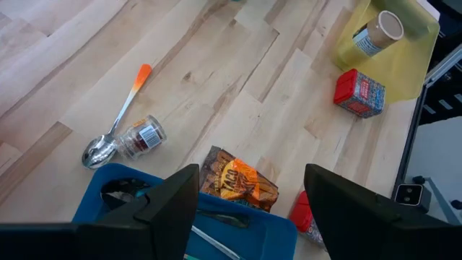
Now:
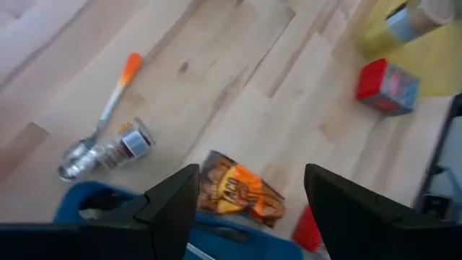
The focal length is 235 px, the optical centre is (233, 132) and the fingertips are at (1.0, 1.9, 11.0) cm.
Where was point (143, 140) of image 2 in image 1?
[156, 134]
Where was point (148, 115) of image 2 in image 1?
[158, 115]
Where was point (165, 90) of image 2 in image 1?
[172, 95]
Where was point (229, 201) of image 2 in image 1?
[230, 189]
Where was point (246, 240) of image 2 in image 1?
[246, 226]
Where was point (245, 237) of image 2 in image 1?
[245, 224]
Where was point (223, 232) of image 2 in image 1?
[225, 219]
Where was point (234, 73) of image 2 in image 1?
[230, 81]
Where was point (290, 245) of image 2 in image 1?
[287, 228]
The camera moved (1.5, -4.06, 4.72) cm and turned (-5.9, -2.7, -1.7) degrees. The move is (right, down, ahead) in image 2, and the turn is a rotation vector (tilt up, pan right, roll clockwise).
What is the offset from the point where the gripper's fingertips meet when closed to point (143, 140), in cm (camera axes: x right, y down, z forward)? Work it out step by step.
Same point in image 1: (156, 134)
Lens distortion: small
With the camera's turn undone = (156, 134) rotated by (5.9, 2.7, 1.7) degrees = (168, 108)
Disparity in y = 108 − 140 = -32 px
Pixels from centre = 108 − 132 = -24 px
Depth = (focal length × move down − pixels from centre × move ahead) / disparity = (235 × (-4.06) − (-24) × 4.72) / (-32) = (-954.1 − (-113.28)) / (-32) = -840.82 / (-32) = 26.3 cm
Right of the camera = (x − centre x) × depth / focal length = (143 − 233) × 26.3 / 235 = -10.1 cm
Down from the camera = (y − centre y) × depth / focal length = (140 − 132) × 26.3 / 235 = 0.9 cm
From the fingertips = (right, down, depth) − fingertips = (-10.1, 0.9, 26.3) − (1.0, 1.9, 11.0) = (-11.1, -1.0, 15.3) cm
Between the fingers? no
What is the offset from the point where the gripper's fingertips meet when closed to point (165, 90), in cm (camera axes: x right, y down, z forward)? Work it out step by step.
Same point in image 1: (172, 95)
Lens distortion: small
With the camera's turn undone = (172, 95) rotated by (5.9, 2.7, 1.7) degrees = (184, 69)
Disparity in y = 69 − 90 = -21 px
Pixels from centre = 69 − 132 = -63 px
Depth = (focal length × move down − pixels from centre × move ahead) / disparity = (235 × (-4.06) − (-63) × 4.72) / (-21) = (-954.1 − (-297.36)) / (-21) = -656.74 / (-21) = 31.3 cm
Right of the camera = (x − centre x) × depth / focal length = (165 − 233) × 31.3 / 235 = -9.1 cm
Down from the camera = (y − centre y) × depth / focal length = (90 − 132) × 31.3 / 235 = -5.6 cm
From the fingertips = (right, down, depth) − fingertips = (-9.1, -5.6, 31.3) − (1.0, 1.9, 11.0) = (-10.1, -7.5, 20.3) cm
Between the fingers? no
